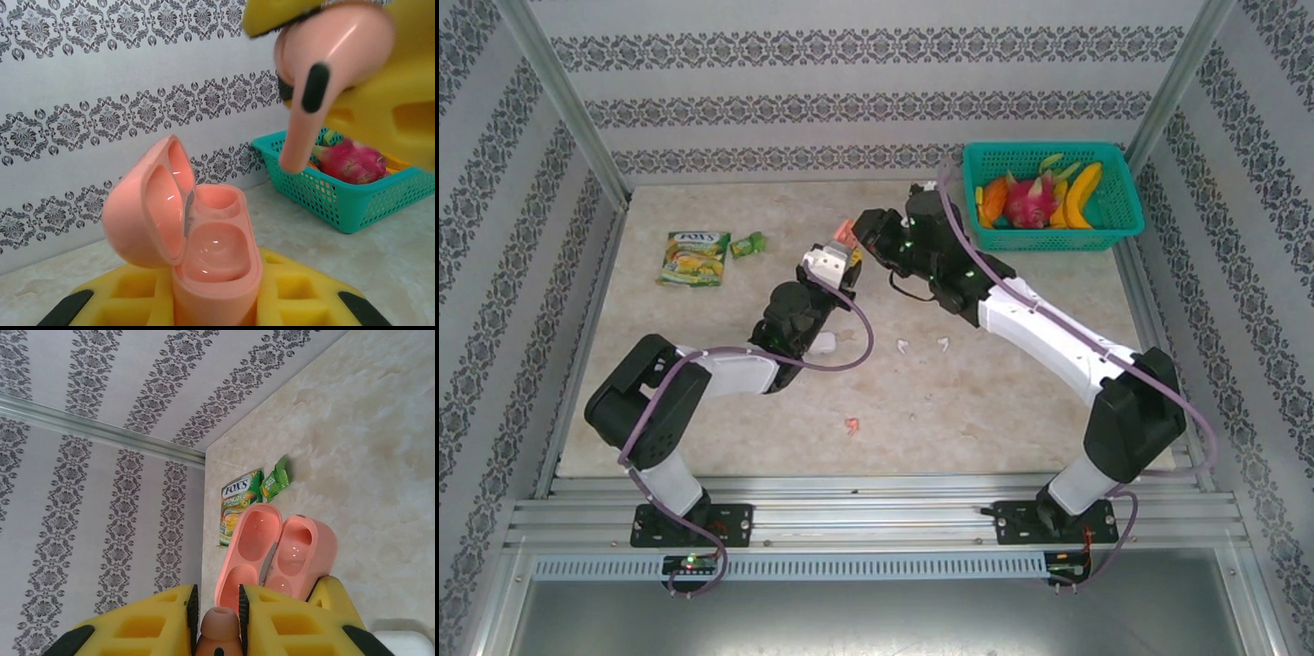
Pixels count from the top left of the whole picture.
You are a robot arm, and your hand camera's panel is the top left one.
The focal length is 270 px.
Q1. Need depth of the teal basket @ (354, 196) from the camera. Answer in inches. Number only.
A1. 13.9

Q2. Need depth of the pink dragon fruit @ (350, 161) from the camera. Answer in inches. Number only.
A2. 17.9

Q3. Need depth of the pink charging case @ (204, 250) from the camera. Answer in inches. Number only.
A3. 2.8

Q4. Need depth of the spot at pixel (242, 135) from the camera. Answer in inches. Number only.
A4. 21.1

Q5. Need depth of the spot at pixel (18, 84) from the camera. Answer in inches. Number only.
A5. 14.0

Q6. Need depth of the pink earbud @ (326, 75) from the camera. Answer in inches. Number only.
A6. 1.9

